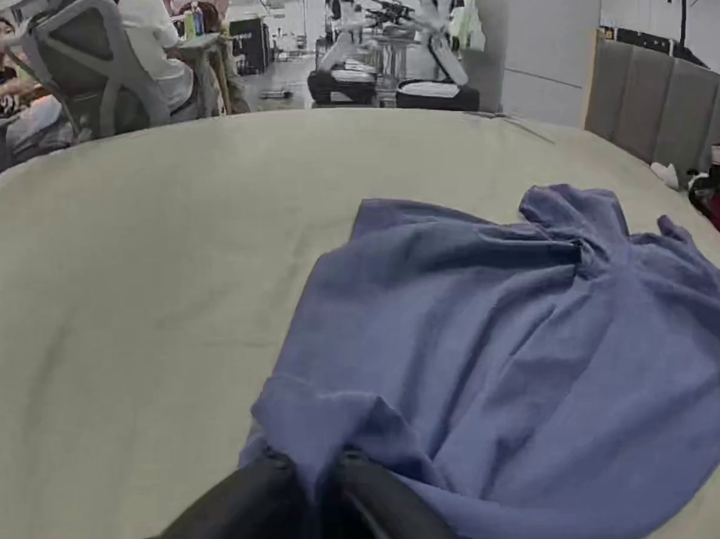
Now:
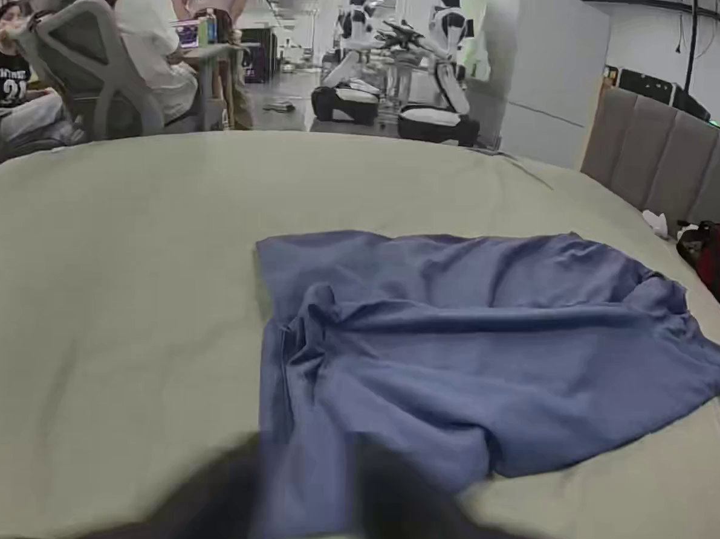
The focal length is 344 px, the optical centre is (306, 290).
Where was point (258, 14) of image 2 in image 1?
[246, 6]
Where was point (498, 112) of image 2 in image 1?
[497, 80]
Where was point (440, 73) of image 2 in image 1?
[434, 46]
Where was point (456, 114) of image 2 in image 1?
[455, 85]
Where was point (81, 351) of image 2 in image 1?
[84, 344]
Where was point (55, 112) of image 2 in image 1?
[56, 115]
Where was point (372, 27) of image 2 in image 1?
[361, 6]
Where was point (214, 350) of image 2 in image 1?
[216, 330]
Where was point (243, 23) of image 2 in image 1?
[231, 16]
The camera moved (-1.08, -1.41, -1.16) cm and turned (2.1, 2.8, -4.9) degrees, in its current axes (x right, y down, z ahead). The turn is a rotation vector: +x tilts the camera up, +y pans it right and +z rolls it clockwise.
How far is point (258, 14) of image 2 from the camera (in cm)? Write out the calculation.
Match in image 1: (246, 6)
Lens distortion: too large to triangulate
Depth by eye ≈ 509.2 cm
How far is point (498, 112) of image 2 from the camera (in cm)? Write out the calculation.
Match in image 1: (497, 80)
Lens distortion: too large to triangulate
Depth by eye ≈ 261.9 cm
